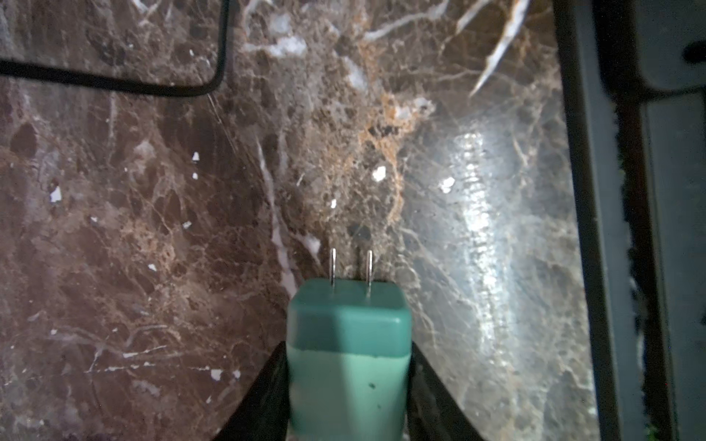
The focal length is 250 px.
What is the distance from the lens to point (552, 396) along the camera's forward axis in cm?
9.6

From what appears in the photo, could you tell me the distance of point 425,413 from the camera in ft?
0.223

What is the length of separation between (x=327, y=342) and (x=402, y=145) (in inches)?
2.83

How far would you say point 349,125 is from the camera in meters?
0.101

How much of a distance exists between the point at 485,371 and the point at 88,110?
208mm

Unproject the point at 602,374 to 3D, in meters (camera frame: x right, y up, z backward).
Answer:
(0.096, -0.057, -0.093)

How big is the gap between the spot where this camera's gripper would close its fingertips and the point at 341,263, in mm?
32

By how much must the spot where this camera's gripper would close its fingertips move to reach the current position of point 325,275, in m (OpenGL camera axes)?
(-0.009, 0.026, -0.010)

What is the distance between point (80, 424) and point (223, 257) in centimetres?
11.8

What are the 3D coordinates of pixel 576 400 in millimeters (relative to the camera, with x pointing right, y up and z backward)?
(88, -67, -95)

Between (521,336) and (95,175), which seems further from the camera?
(95,175)

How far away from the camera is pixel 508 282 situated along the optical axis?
0.314 feet

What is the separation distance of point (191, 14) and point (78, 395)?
184mm

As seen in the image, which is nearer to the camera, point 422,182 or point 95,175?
point 422,182

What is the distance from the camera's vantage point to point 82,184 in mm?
119

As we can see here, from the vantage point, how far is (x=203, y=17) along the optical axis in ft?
0.349

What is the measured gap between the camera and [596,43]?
0.281ft

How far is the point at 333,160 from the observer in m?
0.102

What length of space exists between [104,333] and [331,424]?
0.409ft

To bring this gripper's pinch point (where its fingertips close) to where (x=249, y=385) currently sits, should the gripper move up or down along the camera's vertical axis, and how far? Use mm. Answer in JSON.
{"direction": "down", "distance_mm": 23}

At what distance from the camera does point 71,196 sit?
0.121 meters

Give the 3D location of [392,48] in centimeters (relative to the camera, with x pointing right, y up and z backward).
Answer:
(1.8, 6.1, -9.7)

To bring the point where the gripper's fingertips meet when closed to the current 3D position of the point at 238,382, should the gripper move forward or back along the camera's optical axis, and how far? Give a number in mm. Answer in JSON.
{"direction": "forward", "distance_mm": 19}
